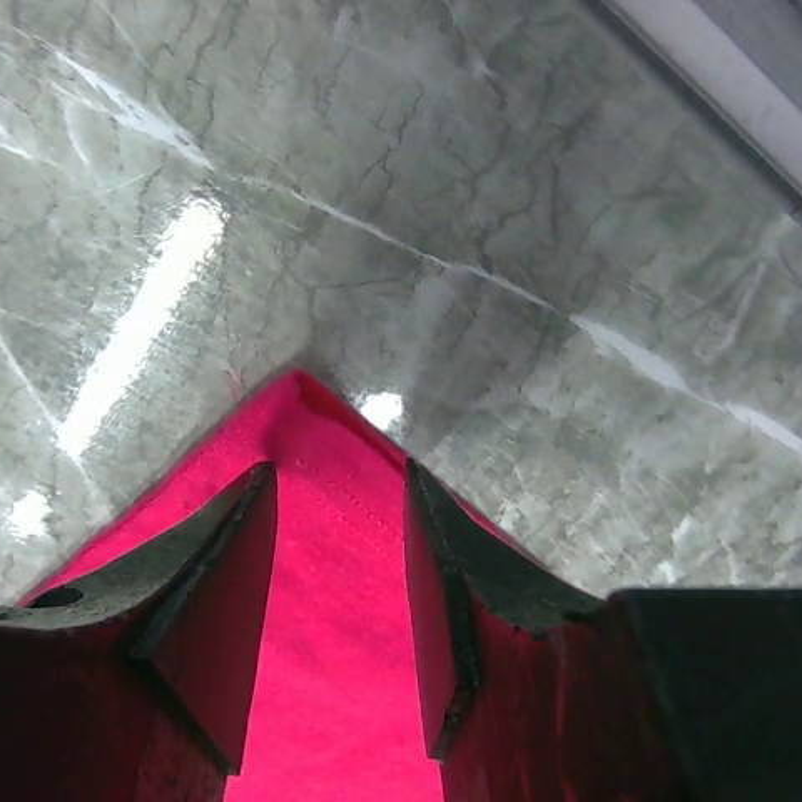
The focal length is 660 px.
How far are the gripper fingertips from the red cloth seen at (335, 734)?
4.4 inches.
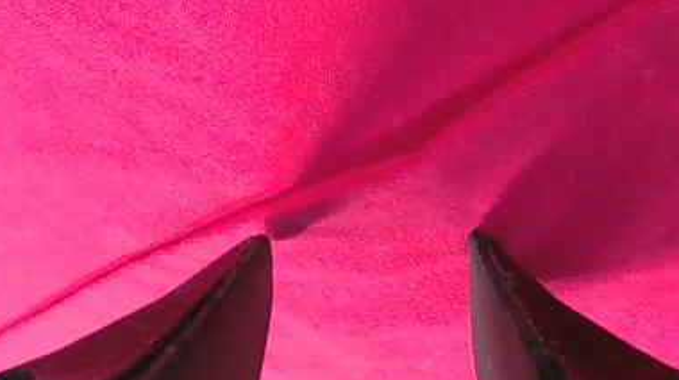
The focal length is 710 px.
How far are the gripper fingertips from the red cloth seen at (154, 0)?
2.6 inches.
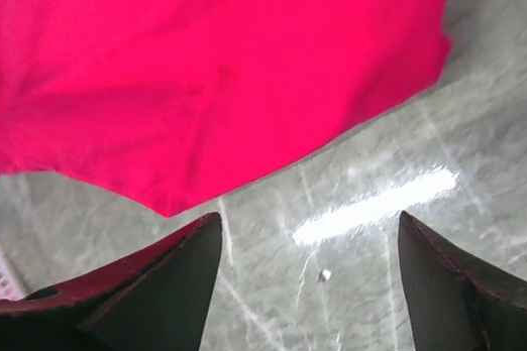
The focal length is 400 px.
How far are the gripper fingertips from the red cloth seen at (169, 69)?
7.4 inches.
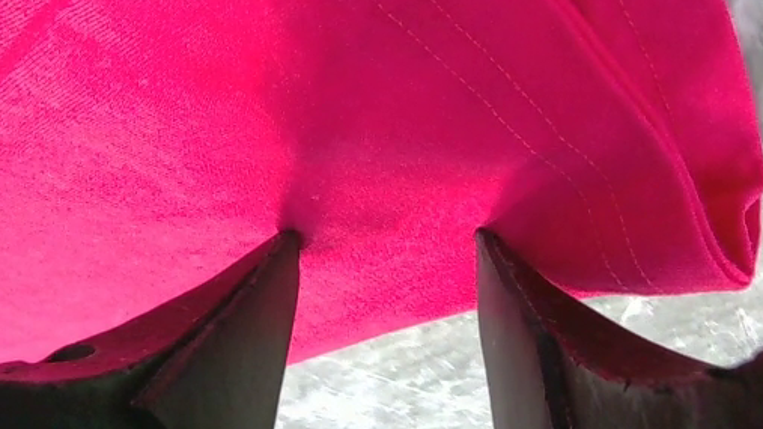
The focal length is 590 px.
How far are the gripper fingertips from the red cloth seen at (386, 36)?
2.5 inches.
